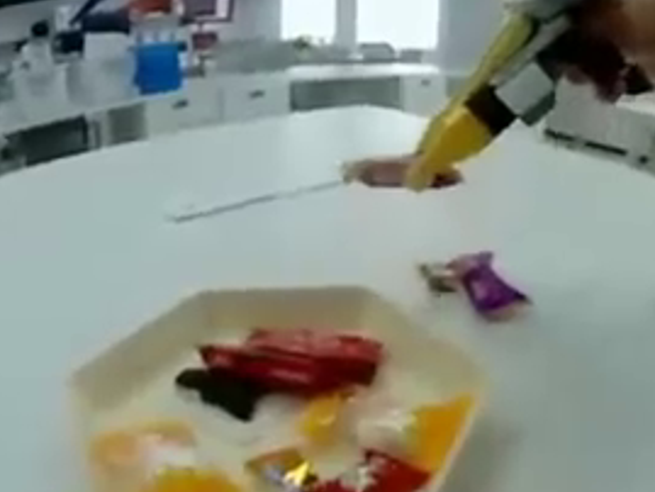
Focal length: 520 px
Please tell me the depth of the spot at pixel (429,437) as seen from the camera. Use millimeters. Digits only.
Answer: 216
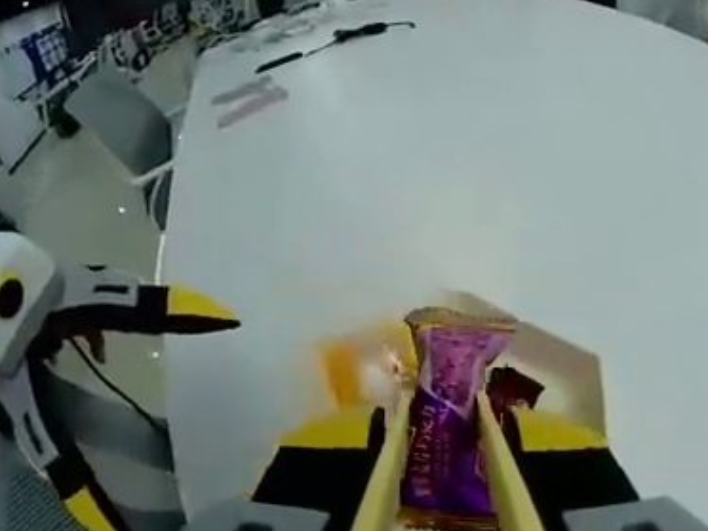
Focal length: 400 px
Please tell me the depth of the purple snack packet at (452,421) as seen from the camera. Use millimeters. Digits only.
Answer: 113
